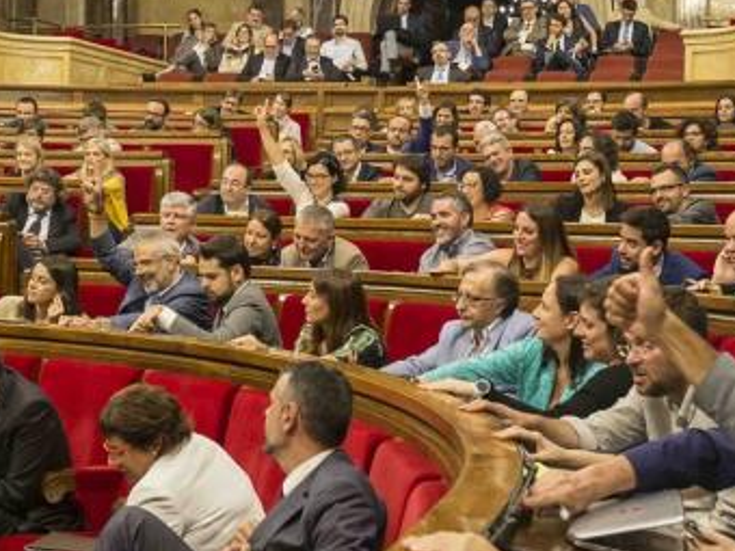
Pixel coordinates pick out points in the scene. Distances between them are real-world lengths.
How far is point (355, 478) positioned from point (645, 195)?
5382mm

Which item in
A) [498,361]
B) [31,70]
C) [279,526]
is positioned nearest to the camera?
[279,526]

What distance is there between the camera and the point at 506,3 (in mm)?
22227

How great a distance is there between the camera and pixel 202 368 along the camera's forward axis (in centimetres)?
455

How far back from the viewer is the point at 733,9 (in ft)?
66.7

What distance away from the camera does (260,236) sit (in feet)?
21.6

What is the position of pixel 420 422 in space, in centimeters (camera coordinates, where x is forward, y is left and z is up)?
(351, -10, -29)

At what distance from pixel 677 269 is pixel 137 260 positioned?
176 cm

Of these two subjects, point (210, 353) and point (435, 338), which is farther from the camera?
point (435, 338)

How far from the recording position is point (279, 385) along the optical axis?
3.18m

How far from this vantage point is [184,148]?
1101 cm

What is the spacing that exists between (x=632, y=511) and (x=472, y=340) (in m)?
2.49

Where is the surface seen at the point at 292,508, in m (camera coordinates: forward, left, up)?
(3.03, 0.13, -0.41)

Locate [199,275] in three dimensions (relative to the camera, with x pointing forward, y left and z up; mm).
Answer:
(5834, 563, 0)

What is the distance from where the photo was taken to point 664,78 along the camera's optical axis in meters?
17.4

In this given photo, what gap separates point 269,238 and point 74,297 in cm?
82

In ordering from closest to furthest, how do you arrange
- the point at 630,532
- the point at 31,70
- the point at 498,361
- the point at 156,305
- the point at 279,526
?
the point at 630,532 → the point at 279,526 → the point at 498,361 → the point at 156,305 → the point at 31,70

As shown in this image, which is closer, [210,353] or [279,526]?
[279,526]

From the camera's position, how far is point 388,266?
7295mm

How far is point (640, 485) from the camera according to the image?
9.08ft

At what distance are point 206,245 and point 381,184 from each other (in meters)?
3.57

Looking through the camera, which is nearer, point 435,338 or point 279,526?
point 279,526

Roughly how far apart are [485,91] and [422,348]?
29.0 feet
